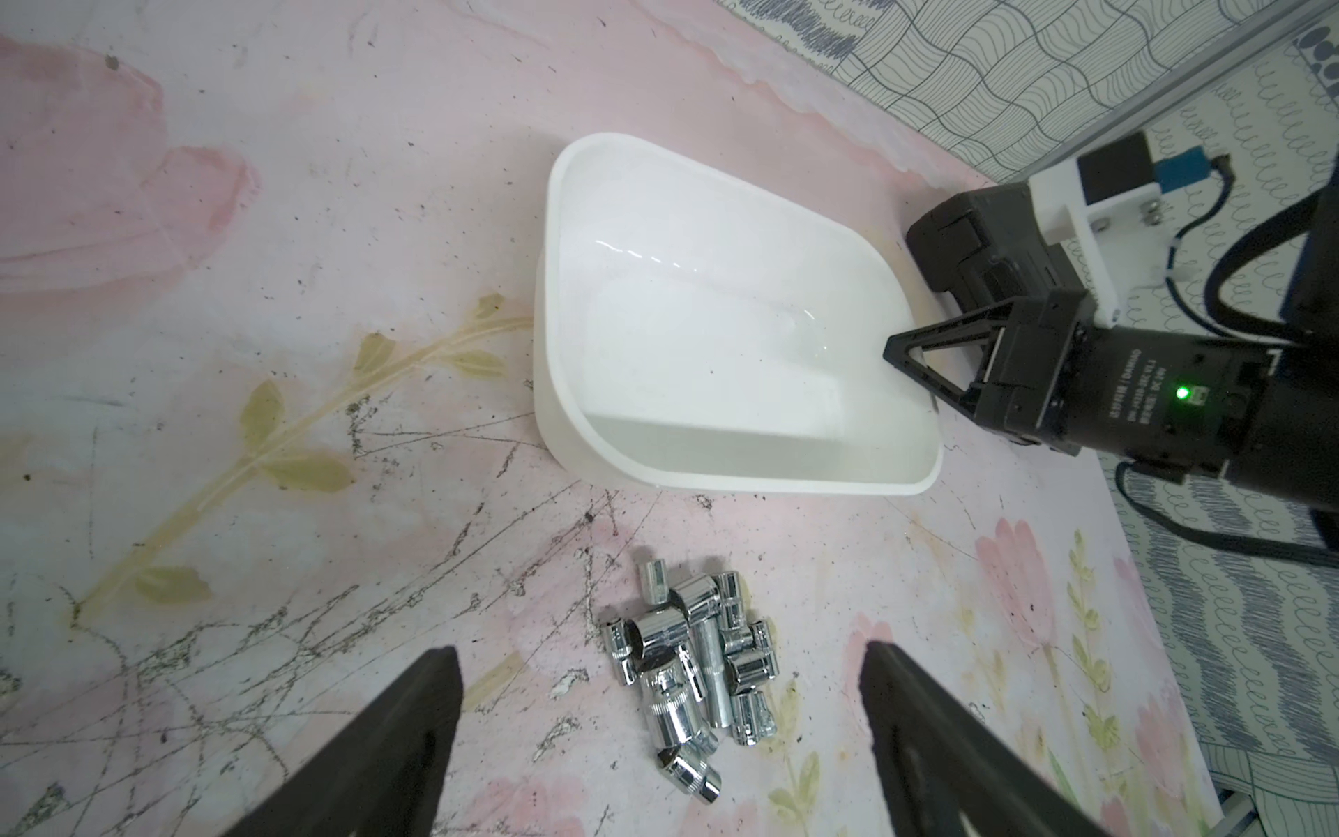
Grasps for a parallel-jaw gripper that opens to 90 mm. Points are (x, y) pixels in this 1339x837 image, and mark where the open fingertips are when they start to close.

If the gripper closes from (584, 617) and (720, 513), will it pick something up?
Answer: No

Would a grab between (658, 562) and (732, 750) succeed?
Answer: No

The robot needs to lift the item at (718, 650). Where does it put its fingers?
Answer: [[637, 755], [752, 596]]

